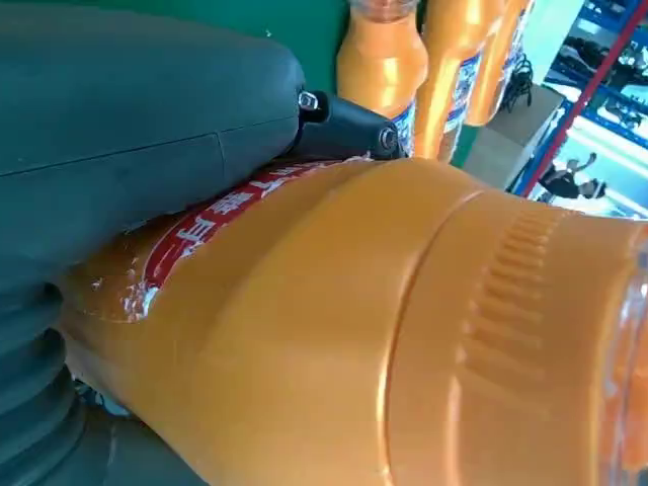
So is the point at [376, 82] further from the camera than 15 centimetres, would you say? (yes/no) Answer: yes
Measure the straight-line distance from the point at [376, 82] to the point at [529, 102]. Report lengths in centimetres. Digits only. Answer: 68.9
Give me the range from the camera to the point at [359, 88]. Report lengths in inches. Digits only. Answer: 13.5
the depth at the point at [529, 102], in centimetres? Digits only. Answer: 87.7
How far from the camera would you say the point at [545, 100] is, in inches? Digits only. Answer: 35.1
